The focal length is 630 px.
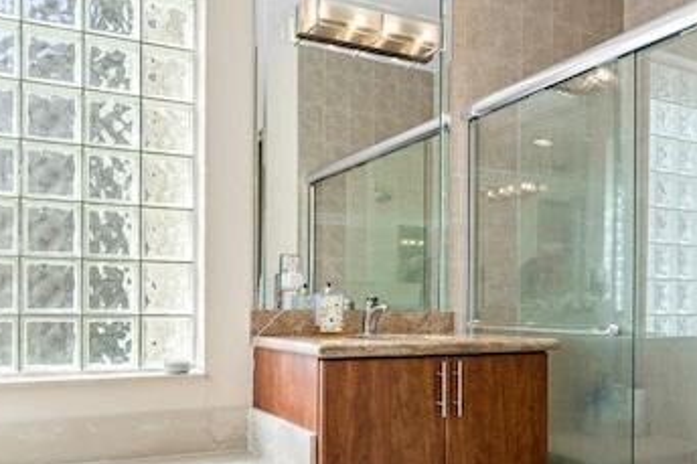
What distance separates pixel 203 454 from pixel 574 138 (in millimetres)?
1757

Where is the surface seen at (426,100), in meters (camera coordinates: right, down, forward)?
(0.33, -0.56, 2.85)

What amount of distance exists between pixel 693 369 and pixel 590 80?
3.47ft

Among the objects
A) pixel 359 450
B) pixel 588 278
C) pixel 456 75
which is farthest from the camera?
pixel 456 75

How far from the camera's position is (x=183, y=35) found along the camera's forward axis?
2318 millimetres

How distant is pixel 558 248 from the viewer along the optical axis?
2.46 metres

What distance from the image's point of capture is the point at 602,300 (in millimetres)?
2269

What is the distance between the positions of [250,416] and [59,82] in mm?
1306

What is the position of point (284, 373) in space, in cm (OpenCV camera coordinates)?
(-21, 47, 201)

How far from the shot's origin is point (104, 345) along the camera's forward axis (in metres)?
2.05

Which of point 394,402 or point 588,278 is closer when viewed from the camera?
point 394,402

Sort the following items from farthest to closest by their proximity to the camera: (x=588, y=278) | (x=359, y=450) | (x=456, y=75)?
(x=456, y=75), (x=588, y=278), (x=359, y=450)

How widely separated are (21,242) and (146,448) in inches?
31.3

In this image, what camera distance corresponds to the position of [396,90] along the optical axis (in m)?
2.79

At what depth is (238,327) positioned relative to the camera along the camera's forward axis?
2222 millimetres

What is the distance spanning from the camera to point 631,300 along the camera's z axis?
7.12 ft

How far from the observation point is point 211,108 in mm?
2251

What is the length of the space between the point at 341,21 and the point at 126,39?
0.86 m

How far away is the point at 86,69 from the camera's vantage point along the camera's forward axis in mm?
2117

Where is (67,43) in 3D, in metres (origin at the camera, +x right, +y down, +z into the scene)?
(-0.94, -0.62, 2.10)

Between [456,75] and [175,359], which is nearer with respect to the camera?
[175,359]

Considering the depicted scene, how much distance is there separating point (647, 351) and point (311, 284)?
117 cm

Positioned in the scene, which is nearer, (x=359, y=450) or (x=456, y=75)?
(x=359, y=450)
